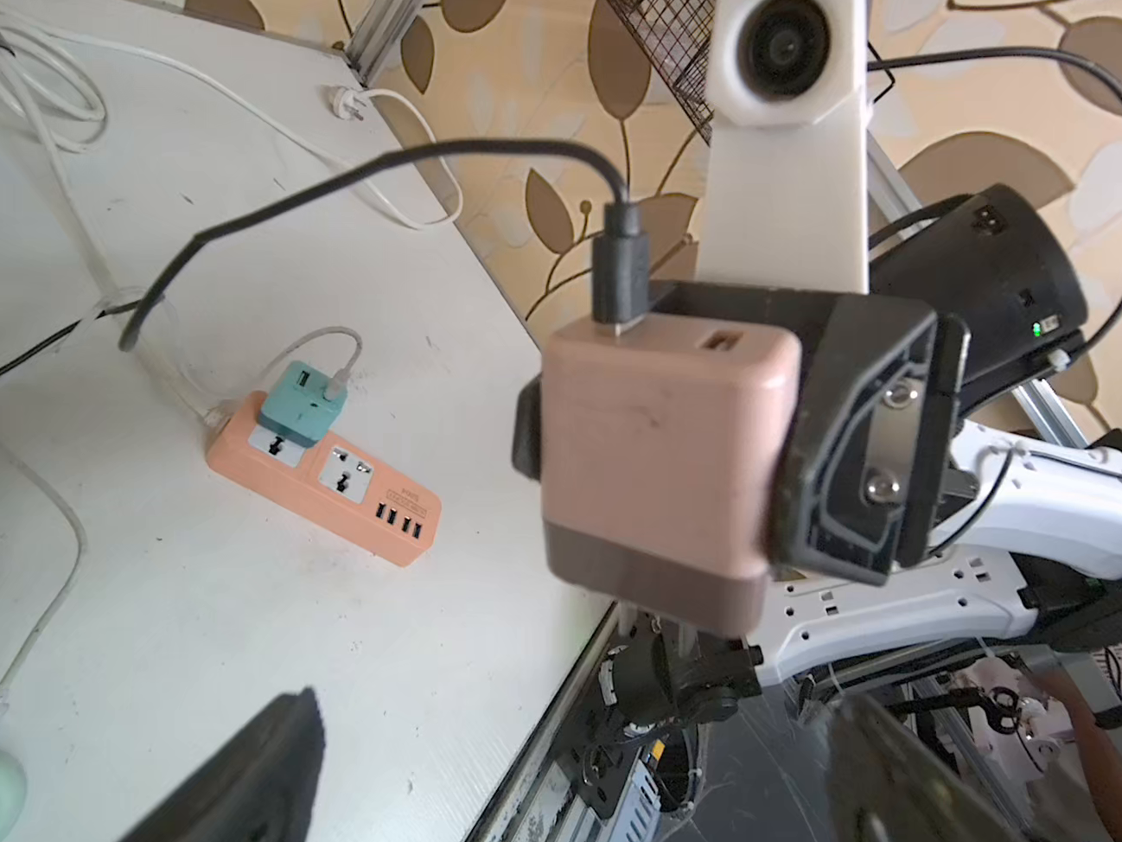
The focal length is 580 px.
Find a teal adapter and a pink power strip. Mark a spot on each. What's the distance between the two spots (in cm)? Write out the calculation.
Teal adapter: at (302, 407), depth ≈ 37.1 cm
Pink power strip: at (331, 482), depth ≈ 40.0 cm
Difference across the image ≈ 4.9 cm
Depth difference = 40.0 − 37.1 = 2.9 cm
Distance = √(difference across the image² + depth difference²) = √(4.9² + 2.9²) = 5.7 cm
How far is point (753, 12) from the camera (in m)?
0.16
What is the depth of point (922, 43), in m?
0.56
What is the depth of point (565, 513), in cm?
10.7
